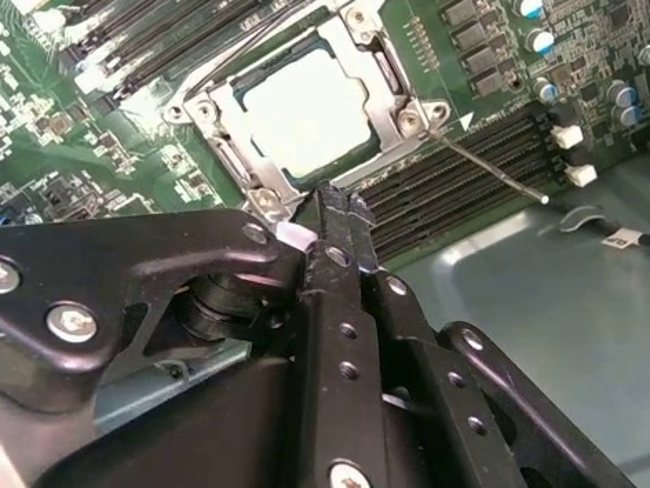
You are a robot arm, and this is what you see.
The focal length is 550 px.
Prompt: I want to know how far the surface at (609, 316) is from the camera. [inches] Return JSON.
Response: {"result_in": 7.8}

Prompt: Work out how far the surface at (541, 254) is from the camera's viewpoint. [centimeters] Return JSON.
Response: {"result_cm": 23.8}

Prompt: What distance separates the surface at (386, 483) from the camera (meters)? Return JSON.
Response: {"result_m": 0.066}

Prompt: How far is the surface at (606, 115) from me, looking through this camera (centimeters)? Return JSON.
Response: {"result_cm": 23.6}

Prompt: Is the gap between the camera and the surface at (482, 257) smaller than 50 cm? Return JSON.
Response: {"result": true}

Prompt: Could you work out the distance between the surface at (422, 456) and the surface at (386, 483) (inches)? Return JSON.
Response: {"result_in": 0.7}

